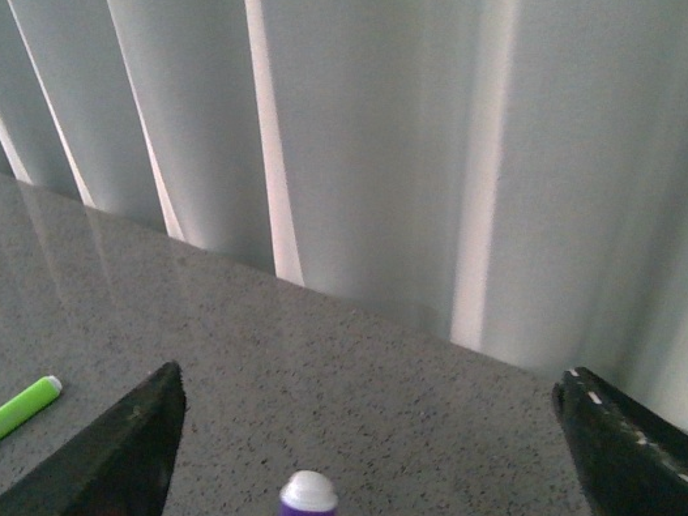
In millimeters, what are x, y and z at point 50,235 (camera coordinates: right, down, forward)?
(-315, -24, 540)

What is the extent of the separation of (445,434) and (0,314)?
375 millimetres

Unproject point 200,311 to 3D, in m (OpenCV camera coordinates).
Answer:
(-0.119, 0.044, 0.425)

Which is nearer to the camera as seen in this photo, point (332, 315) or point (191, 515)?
point (191, 515)

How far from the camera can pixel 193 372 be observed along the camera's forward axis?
361mm

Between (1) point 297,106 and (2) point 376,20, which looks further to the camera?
(1) point 297,106

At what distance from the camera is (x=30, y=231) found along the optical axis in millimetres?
551

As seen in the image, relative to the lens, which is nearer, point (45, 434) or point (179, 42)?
point (45, 434)

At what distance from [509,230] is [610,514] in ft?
0.759

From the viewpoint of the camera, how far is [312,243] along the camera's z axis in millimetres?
423

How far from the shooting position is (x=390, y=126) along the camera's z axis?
1.218 feet

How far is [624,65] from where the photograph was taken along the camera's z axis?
9.97 inches

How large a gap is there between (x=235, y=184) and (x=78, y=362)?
0.201 m

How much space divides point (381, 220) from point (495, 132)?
153 millimetres

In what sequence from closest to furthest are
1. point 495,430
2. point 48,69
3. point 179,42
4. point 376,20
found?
1. point 495,430
2. point 376,20
3. point 179,42
4. point 48,69

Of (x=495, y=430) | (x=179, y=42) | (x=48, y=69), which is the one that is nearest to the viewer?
(x=495, y=430)

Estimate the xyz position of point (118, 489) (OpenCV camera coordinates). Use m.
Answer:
(-0.032, 0.033, 0.071)

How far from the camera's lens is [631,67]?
0.834 ft

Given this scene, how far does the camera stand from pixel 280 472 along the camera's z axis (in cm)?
28.8

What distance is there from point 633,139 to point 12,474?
39.2 cm

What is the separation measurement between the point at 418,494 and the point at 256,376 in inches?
5.36

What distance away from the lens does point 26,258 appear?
1.648 ft

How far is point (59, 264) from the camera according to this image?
19.29 inches
